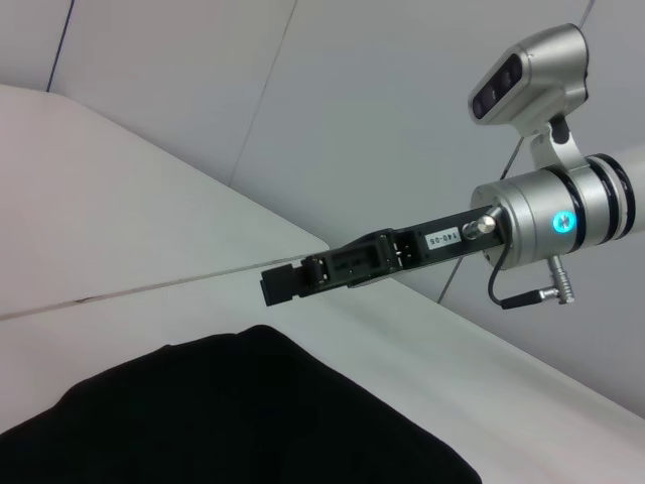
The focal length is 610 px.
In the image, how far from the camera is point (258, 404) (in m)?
0.405

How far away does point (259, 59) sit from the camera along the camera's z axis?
927mm

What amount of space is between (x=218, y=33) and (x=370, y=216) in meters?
0.371

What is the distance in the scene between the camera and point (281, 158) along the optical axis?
929 mm

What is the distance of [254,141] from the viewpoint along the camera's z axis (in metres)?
0.944

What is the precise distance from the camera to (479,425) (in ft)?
1.770

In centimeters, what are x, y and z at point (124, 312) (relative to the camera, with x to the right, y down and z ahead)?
(-14.6, 5.1, 47.2)

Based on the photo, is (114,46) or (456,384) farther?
(114,46)

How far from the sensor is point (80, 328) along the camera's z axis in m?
0.429

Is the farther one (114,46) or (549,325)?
(114,46)

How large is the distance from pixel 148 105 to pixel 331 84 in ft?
1.054

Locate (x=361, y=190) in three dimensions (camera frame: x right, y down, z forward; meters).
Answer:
(0.066, -0.080, 0.884)

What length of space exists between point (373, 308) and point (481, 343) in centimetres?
14.7

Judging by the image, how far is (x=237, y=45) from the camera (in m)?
0.939

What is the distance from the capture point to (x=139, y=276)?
538 mm

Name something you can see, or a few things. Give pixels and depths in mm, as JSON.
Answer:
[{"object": "black shirt", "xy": [233, 413], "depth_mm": 390}]

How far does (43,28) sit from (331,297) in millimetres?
695

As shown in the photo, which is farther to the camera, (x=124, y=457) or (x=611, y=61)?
(x=611, y=61)
